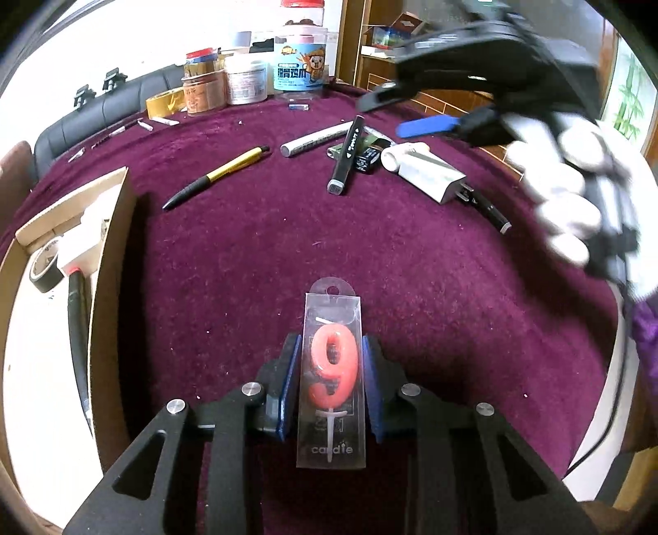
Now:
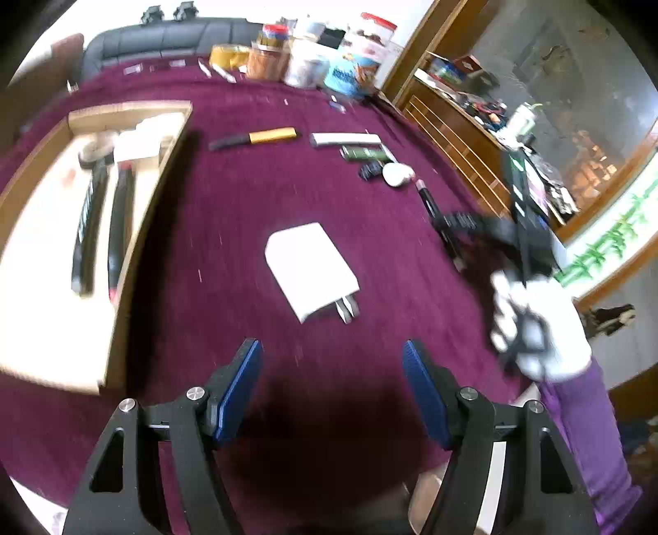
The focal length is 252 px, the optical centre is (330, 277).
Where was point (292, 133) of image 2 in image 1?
[257, 151]
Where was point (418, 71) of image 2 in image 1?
[363, 48]
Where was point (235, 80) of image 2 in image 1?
[177, 123]
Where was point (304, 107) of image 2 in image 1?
[263, 119]
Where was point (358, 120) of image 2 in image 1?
[327, 111]
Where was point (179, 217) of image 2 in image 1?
[148, 317]
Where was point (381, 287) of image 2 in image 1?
[445, 309]
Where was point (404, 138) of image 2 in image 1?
[384, 114]
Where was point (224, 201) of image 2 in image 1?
[198, 272]
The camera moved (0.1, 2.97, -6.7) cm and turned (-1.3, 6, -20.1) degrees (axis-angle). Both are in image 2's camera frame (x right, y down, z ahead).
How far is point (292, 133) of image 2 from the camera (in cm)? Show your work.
In image 1: (257, 151)
Lens distortion: too large to triangulate
Depth by eye ≈ 29.1 cm
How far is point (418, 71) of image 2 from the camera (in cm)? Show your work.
In image 1: (363, 48)
Lens distortion: too large to triangulate
Depth by eye ≈ 104.0 cm
